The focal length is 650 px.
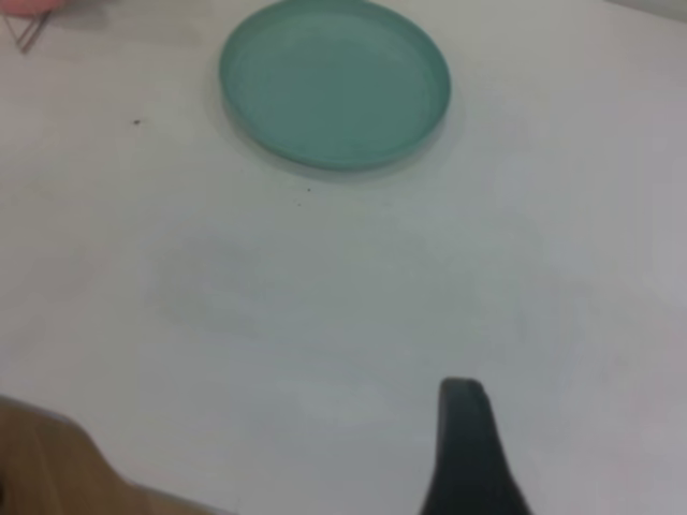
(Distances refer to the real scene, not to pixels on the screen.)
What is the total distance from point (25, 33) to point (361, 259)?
37.0 cm

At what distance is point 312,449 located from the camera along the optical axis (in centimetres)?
42.1

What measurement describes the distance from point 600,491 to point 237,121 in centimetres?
38.9

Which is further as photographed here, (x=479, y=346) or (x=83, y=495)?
(x=479, y=346)

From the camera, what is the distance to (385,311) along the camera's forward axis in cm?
47.7

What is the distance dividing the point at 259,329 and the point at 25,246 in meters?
0.18

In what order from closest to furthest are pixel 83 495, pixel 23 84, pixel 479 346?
pixel 83 495
pixel 479 346
pixel 23 84

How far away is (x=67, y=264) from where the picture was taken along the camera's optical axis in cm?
47.3

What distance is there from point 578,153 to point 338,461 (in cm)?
34.2

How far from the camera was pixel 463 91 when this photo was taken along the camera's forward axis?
0.60 meters

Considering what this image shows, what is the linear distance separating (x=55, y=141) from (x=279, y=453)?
31.2 cm

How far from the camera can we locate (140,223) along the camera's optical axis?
0.50 metres

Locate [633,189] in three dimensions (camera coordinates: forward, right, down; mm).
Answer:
(558, 251, -63)

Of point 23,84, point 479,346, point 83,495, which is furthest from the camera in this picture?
point 23,84

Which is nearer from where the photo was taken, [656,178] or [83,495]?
[83,495]

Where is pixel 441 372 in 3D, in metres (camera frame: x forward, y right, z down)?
(0.456, 0.073, 0.077)

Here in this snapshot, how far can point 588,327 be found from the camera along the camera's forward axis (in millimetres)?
484

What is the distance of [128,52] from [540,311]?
0.42 meters

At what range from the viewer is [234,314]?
464 mm

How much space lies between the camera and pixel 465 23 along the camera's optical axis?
2.138 feet

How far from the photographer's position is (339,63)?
59.9 centimetres

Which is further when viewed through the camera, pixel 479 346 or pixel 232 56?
pixel 232 56

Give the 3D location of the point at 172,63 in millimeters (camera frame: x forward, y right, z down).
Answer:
(586, -147, -178)
